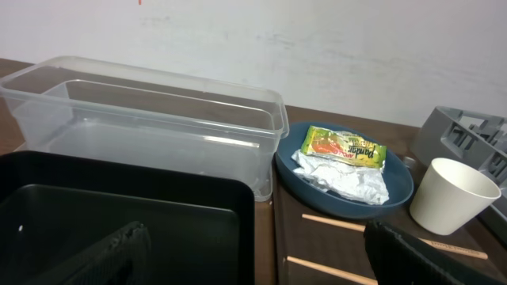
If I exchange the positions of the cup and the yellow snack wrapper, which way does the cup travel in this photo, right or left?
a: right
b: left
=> b
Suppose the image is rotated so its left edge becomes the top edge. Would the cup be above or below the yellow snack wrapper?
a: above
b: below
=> b
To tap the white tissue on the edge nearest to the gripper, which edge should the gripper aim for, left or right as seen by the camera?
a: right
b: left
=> b
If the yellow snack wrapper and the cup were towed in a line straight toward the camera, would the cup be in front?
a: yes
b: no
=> a
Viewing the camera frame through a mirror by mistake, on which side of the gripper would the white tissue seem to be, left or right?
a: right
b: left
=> b
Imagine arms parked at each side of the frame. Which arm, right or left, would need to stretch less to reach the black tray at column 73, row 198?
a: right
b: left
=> b
